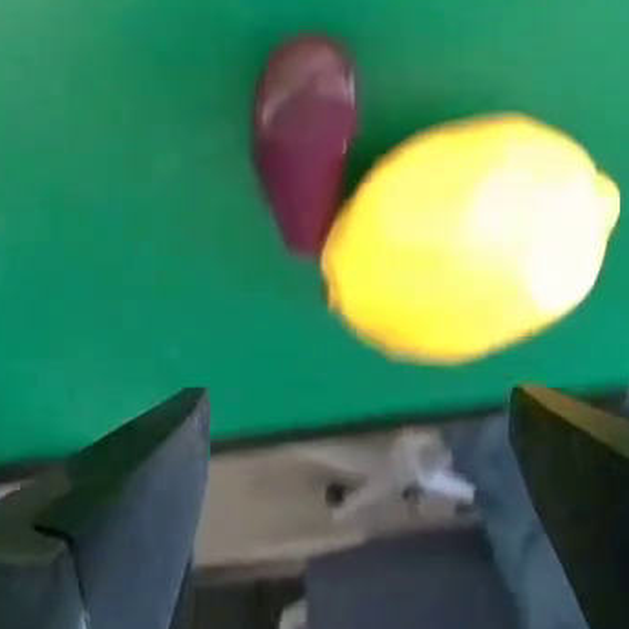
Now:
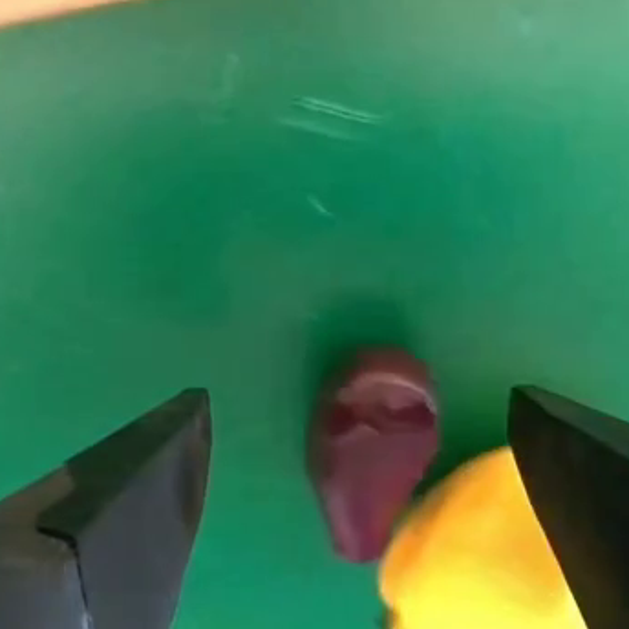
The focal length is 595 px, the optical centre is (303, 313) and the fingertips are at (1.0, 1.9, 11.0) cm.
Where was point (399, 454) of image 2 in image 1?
[326, 127]
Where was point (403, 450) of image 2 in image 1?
[329, 124]
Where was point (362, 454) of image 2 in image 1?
[289, 130]
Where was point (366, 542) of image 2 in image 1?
[307, 225]
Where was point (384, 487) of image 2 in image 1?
[316, 161]
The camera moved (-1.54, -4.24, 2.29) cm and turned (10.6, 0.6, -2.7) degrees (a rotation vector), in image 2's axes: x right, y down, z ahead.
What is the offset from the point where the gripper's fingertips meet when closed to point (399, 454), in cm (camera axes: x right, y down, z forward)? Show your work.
In image 1: (326, 127)
Lens distortion: small
Corrected for the turn = (326, 127) rotated by (-10.6, -0.6, 2.7) degrees = (325, 244)
Shift in y = 244 - 454 = -210 px
Pixels from centre = 244 - 313 = -69 px
Depth = (focal length * move down - pixels from centre * move ahead) / shift = (595 * (-4.24) - (-69) * 2.29) / (-210) = (-2522.8 - (-158.01)) / (-210) = -2364.79 / (-210) = 11.3 cm
Right of the camera = (x - centre x) * depth / focal length = (399 - 303) * 11.3 / 595 = 1.8 cm
Down from the camera = (y - centre y) * depth / focal length = (454 - 313) * 11.3 / 595 = 2.7 cm
Offset = (right, down, depth) - fingertips = (1.8, 2.7, 11.3) - (1.0, 1.9, 11.0) = (0.8, 0.8, 0.3) cm
Between the fingers? yes
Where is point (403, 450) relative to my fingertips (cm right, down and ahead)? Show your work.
In image 1: (329, 124)
Lens distortion: small
Corrected for the turn = (329, 124) rotated by (-10.6, -0.6, 2.7) degrees = (328, 241)
Shift in y = 241 - 450 = -209 px
Pixels from centre = 241 - 313 = -72 px
Depth = (focal length * move down - pixels from centre * move ahead) / shift = (595 * (-4.24) - (-72) * 2.29) / (-209) = (-2522.8 - (-164.88)) / (-209) = -2357.92 / (-209) = 11.3 cm
Right of the camera = (x - centre x) * depth / focal length = (403 - 303) * 11.3 / 595 = 1.9 cm
Down from the camera = (y - centre y) * depth / focal length = (450 - 313) * 11.3 / 595 = 2.6 cm
Offset = (right, down, depth) - fingertips = (1.9, 2.6, 11.3) - (1.0, 1.9, 11.0) = (0.9, 0.7, 0.3) cm
Between the fingers? yes
